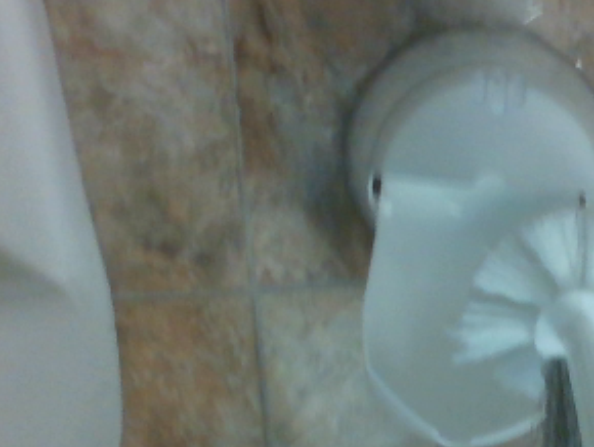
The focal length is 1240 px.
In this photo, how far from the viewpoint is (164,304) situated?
0.662 m

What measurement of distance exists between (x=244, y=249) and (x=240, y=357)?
0.058 m

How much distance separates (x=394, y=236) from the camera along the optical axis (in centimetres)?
52.6

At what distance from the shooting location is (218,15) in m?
0.638

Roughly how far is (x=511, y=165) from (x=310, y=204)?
207 mm

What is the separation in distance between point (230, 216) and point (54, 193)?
3.46 inches

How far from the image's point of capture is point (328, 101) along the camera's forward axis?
0.637 m

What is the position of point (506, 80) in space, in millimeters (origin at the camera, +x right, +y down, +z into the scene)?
(79, -54, 470)

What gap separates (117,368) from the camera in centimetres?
66.6

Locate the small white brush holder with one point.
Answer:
(472, 169)

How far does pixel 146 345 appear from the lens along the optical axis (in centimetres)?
66.6

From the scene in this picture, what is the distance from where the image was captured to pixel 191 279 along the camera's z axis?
0.658m

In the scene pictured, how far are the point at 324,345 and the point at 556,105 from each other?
0.769 ft

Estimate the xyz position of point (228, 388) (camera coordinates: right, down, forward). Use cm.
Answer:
(-3.7, 8.8, 66.3)

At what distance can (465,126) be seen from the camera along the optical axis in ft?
1.512
